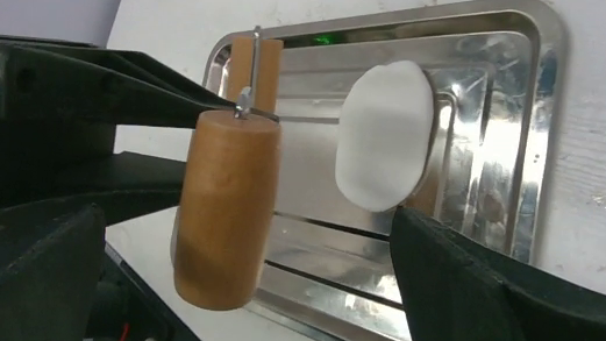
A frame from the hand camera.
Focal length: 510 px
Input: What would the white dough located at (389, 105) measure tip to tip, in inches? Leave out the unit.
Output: 4.4
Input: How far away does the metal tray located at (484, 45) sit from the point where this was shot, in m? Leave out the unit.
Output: 0.343
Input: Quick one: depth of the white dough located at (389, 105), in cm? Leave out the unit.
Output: 37.8
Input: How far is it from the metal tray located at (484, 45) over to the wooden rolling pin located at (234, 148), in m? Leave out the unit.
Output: 0.265
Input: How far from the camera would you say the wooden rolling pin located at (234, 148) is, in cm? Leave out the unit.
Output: 14.5
